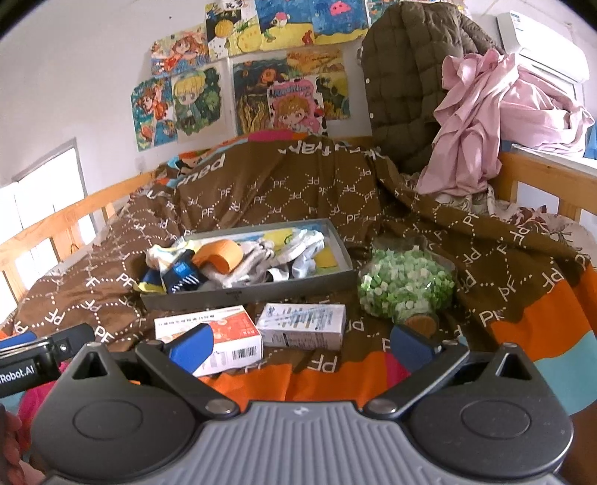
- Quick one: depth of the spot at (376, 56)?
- The camera is 76.2 centimeters from the spot at (376, 56).
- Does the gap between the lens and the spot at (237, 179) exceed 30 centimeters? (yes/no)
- Yes
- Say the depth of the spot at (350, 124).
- 116.5 centimeters from the camera.
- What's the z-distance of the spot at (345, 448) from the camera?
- The depth is 4.3 centimeters.
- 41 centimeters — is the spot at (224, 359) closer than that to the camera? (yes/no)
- Yes
